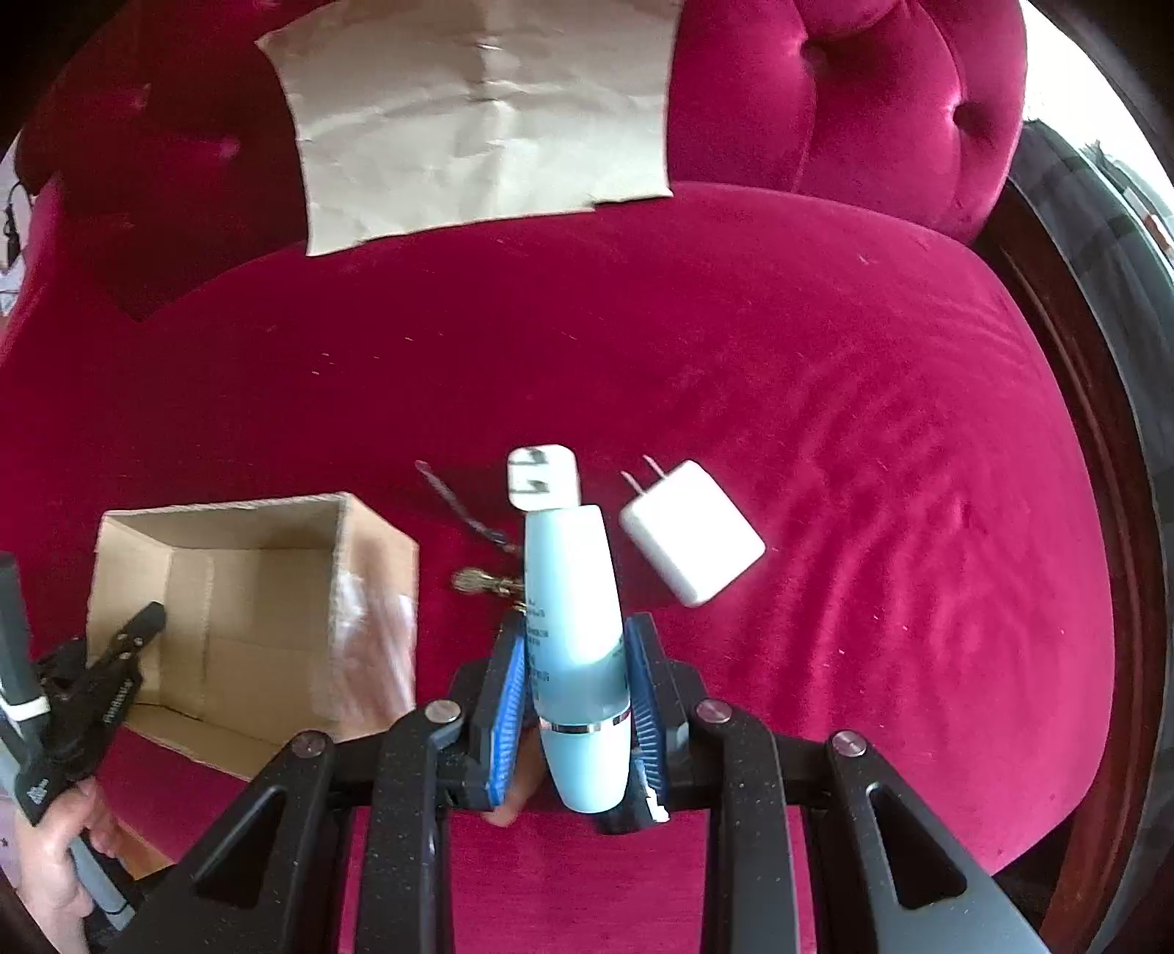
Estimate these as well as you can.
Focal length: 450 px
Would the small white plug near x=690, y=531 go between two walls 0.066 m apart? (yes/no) Yes
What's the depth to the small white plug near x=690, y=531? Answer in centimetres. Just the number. 18.3
